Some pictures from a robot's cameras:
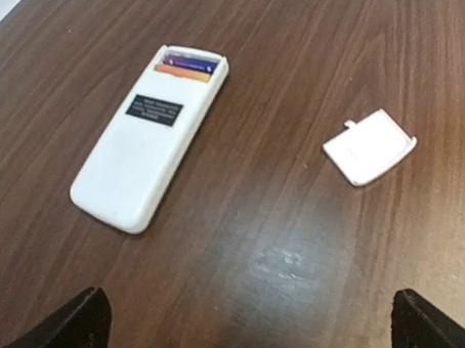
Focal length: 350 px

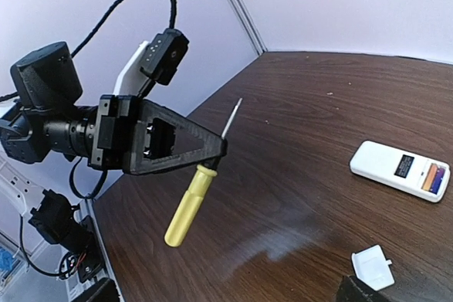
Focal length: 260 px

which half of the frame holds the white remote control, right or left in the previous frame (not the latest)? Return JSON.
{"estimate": "left"}

